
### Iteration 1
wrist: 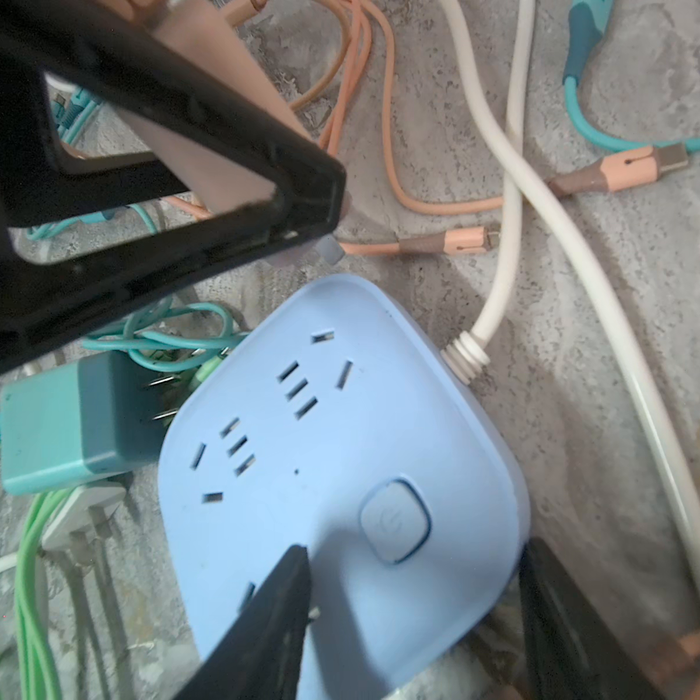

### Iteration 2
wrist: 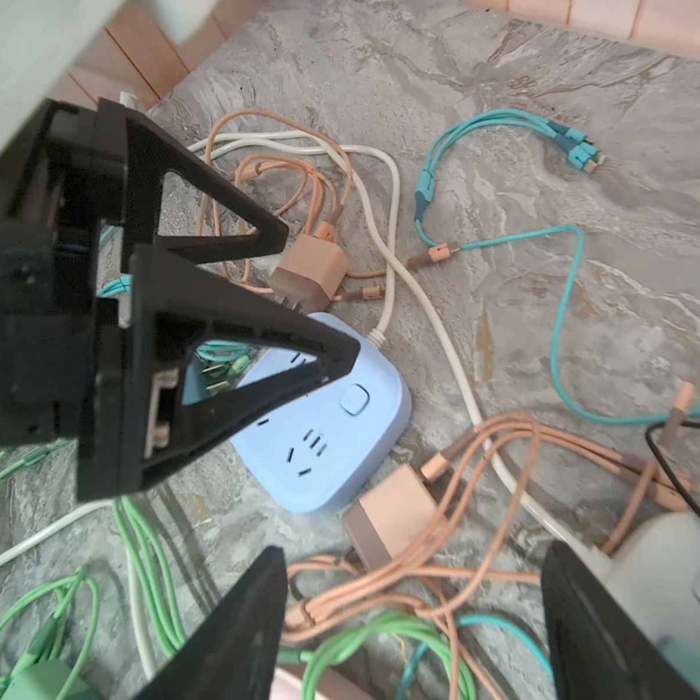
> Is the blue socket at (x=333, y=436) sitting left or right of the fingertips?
left
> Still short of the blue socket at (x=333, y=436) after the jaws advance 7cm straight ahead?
yes
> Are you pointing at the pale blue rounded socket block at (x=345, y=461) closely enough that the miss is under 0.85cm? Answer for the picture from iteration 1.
no
